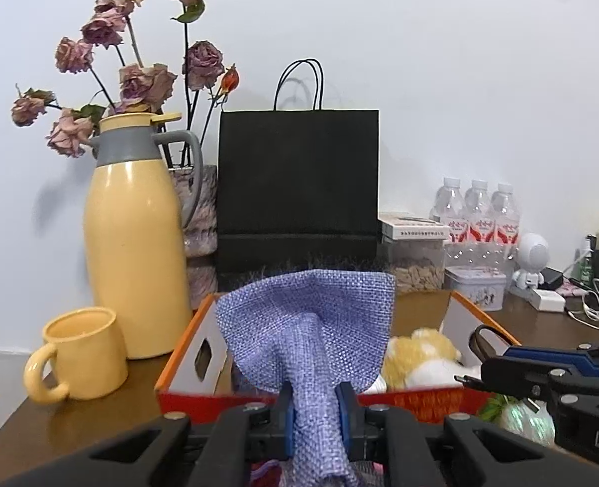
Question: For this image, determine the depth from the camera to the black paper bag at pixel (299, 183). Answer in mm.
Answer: about 577mm

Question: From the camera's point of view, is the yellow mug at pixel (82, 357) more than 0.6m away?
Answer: no

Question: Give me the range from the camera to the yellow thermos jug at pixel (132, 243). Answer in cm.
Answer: about 41.5cm

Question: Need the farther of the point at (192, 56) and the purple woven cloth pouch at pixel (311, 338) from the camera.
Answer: the point at (192, 56)

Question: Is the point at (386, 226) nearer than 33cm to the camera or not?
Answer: no

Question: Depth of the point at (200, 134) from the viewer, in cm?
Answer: about 64.6cm

